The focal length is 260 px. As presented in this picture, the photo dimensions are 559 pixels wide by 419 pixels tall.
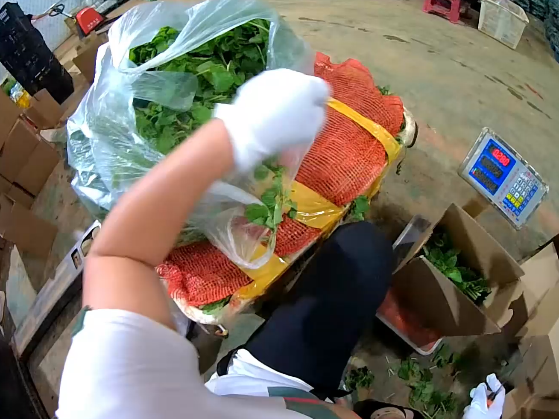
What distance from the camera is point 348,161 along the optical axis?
0.447 meters

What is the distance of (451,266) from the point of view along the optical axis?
482 millimetres

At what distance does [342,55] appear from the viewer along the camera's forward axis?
1116 millimetres

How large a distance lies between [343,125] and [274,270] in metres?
0.302

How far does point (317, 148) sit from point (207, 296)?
0.325 metres

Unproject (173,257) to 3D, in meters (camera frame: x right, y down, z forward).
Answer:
(-0.207, 0.095, 0.480)

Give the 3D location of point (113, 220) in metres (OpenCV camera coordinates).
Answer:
(-0.152, 0.011, 0.207)

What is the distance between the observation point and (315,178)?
0.455m

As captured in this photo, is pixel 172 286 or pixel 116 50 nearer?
pixel 116 50

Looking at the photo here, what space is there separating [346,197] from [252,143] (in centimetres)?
29.0

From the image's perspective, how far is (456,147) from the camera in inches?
33.76

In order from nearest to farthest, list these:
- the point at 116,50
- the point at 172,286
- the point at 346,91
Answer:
the point at 116,50 < the point at 172,286 < the point at 346,91

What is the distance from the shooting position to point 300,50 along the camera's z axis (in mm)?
453

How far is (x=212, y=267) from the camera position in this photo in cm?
44.9

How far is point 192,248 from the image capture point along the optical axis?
47.9 centimetres

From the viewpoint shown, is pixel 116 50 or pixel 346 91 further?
pixel 346 91

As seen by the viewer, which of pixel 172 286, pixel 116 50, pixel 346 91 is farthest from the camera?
pixel 346 91

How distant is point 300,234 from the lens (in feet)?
1.473

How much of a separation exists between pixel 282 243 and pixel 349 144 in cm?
21.7

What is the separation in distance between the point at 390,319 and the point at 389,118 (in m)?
0.500

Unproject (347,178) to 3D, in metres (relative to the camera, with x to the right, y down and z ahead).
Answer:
(0.117, -0.054, 0.443)

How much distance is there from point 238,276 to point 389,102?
46.7cm
